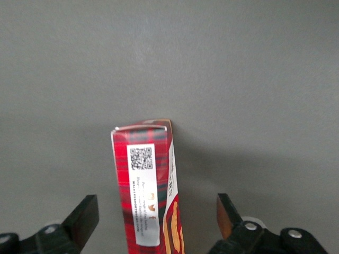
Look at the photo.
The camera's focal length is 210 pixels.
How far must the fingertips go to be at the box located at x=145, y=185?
Roughly 0.020 m.
